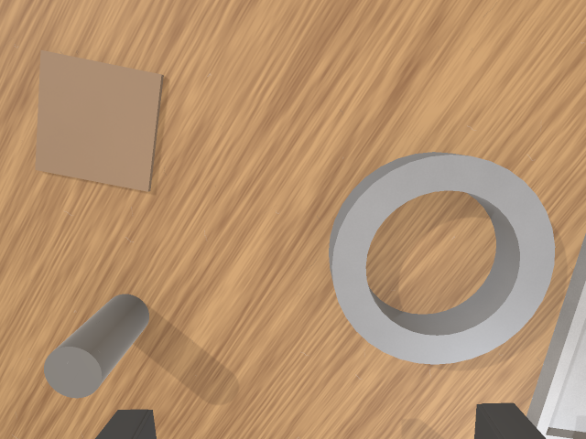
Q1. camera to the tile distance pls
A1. Around 20.2 cm.

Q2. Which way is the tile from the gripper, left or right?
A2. Left.

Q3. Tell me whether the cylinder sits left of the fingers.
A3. Yes.

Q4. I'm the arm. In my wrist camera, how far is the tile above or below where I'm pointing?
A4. 8.5 cm up.

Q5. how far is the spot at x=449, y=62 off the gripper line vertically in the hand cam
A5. 11.4 cm up.

